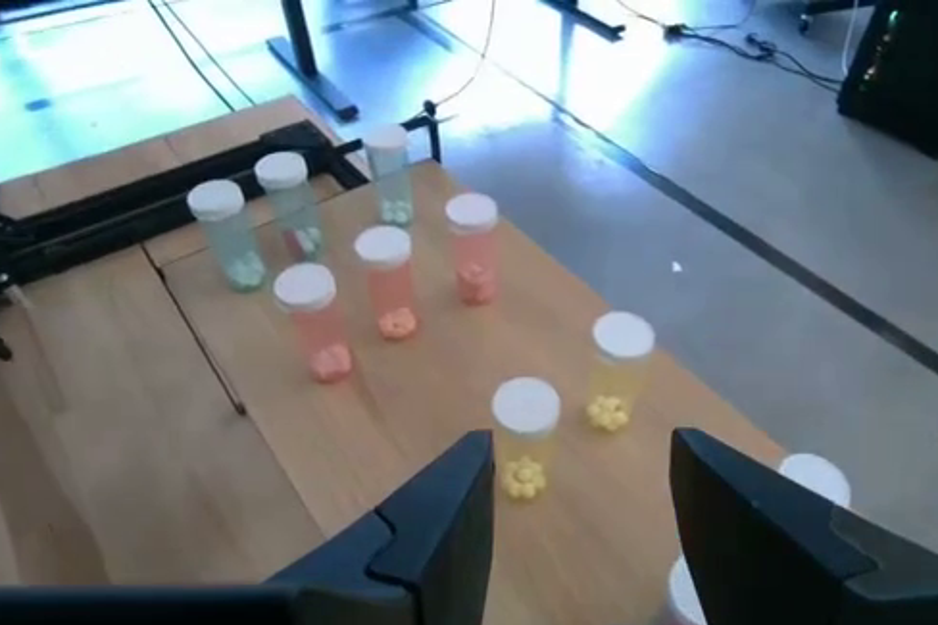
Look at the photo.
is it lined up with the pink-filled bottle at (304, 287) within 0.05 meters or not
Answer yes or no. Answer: no
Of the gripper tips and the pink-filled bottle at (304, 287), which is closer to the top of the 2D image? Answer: the pink-filled bottle at (304, 287)
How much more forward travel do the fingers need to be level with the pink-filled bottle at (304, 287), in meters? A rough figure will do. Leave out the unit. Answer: 0.18
